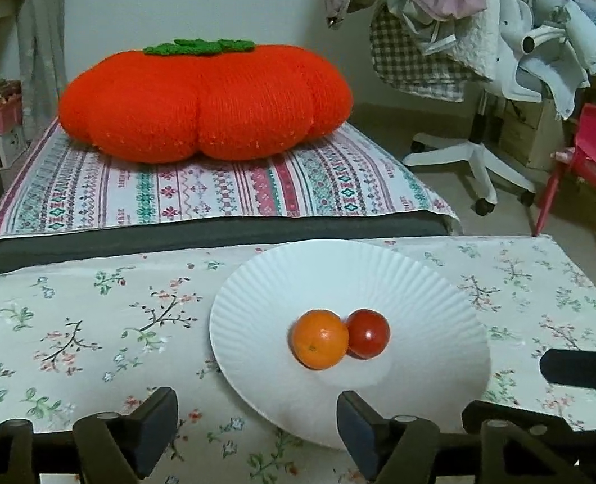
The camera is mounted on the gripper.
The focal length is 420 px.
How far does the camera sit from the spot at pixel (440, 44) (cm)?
about 95.8 centimetres
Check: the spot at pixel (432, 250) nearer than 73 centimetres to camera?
yes
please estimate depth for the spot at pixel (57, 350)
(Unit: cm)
about 28.1 centimetres
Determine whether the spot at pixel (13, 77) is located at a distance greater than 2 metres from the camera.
no
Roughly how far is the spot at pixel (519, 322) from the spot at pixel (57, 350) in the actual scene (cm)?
about 43.3 centimetres
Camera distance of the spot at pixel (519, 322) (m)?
about 0.385 metres
